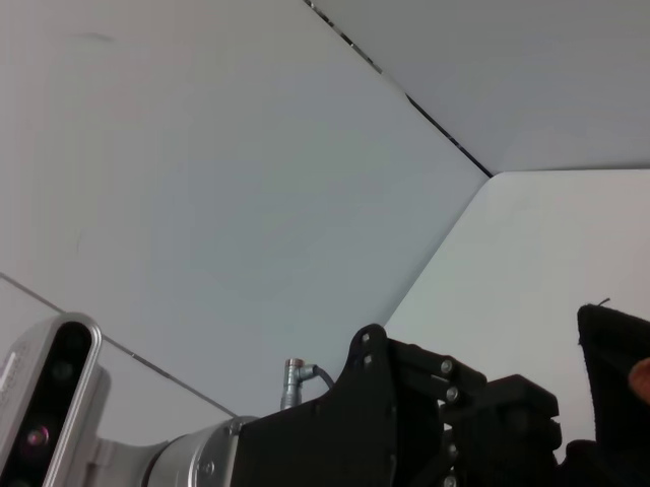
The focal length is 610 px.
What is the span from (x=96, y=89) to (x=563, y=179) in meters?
0.478

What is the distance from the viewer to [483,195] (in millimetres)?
758

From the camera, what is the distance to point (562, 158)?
64.5 cm

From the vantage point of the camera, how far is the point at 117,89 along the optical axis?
0.615 metres

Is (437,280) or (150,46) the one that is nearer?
(150,46)

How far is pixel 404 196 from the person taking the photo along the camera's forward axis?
757 mm

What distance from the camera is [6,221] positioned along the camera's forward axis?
1.944 feet

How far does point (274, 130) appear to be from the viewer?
68.1 cm

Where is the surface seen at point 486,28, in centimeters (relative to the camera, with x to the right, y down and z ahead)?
(13.2, -18.4, 52.7)

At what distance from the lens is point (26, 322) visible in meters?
0.610

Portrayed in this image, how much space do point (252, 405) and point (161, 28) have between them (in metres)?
0.418

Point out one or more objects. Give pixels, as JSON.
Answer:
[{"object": "bag", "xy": [614, 386]}]

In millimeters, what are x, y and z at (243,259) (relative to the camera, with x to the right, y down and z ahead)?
(-99, 16, 685)

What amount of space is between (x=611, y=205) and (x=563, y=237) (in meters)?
0.051

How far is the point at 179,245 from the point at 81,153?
13.1 cm

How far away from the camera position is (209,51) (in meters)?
0.643

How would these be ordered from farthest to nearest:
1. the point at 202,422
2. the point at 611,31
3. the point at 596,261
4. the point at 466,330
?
the point at 202,422 > the point at 466,330 > the point at 596,261 > the point at 611,31

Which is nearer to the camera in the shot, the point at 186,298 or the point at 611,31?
the point at 611,31
